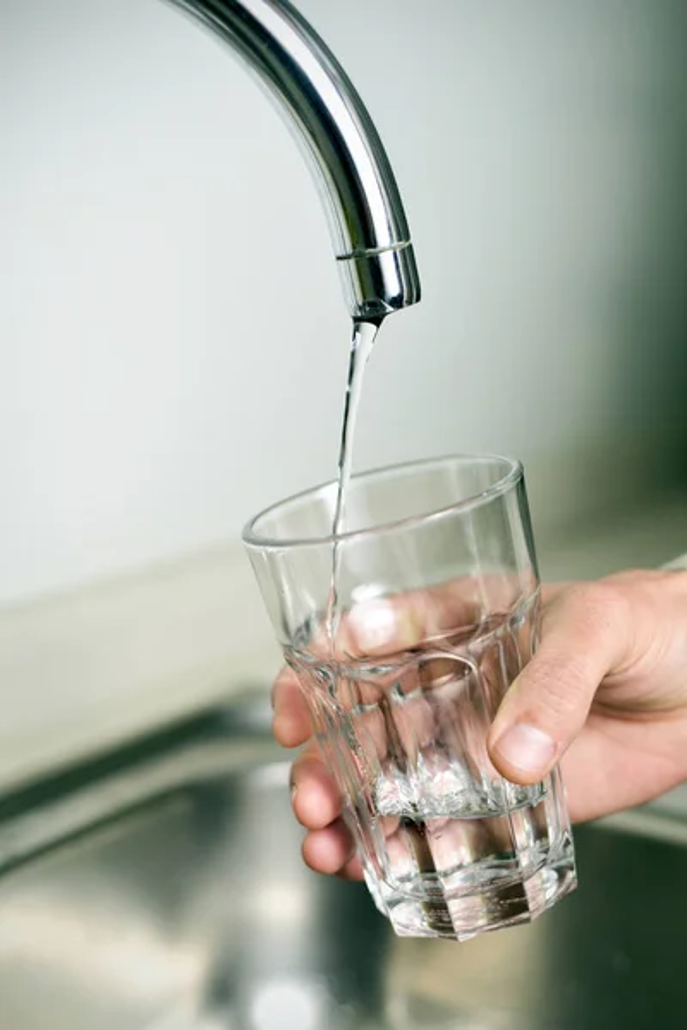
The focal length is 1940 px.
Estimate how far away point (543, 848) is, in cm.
57.1
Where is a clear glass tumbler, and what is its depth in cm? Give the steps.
Location: (419, 684)
Edges: (378, 471), (474, 931)
Size in pixels = sqrt((474 - 378)^2 + (931 - 471)^2) = 470 px
Actual size ≈ 13.7 cm
Distance = focal length * actual size / size in pixels = 1940 * 13.7 / 470 = 56.5 cm
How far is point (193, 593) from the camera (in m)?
0.81
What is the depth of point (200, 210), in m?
0.78
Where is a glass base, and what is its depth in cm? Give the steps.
Location: (480, 903)
Edges: (390, 920), (576, 883)
Size in pixels = sqrt((576 - 390)^2 + (920 - 883)^2) = 190 px
Actual size ≈ 5.6 cm
Distance = focal length * actual size / size in pixels = 1940 * 5.6 / 190 = 57.2 cm
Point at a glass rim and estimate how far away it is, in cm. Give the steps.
Location: (383, 526)
Edges: (243, 539), (521, 471)
Size in pixels = sqrt((521 - 243)^2 + (539 - 471)^2) = 286 px
Actual size ≈ 8.0 cm
Distance = focal length * actual size / size in pixels = 1940 * 8.0 / 286 = 54.3 cm
